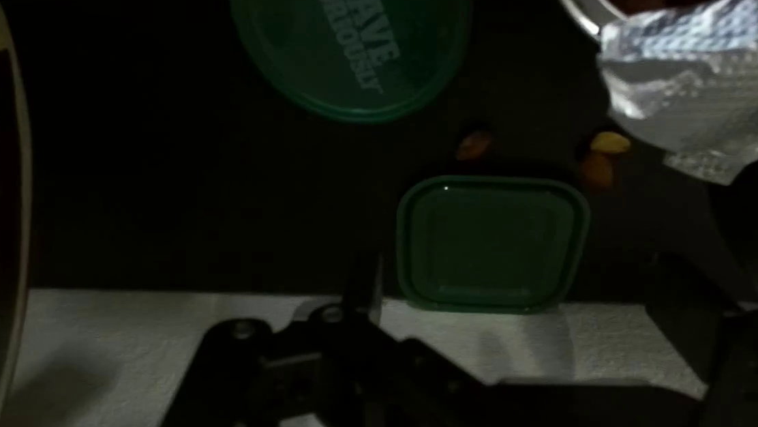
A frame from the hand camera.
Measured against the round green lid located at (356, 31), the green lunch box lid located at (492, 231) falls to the right in the image.
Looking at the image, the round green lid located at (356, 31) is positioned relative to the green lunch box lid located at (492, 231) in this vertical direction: up.
